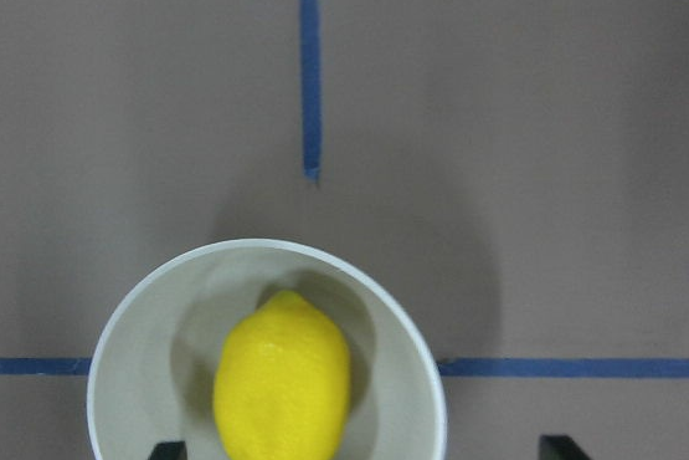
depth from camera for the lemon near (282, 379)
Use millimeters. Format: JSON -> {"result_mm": 246}
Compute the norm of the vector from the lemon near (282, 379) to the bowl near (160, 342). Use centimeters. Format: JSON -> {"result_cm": 6.9}
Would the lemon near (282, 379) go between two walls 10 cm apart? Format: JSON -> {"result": true}
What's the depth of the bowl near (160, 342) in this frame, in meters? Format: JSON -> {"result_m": 0.277}
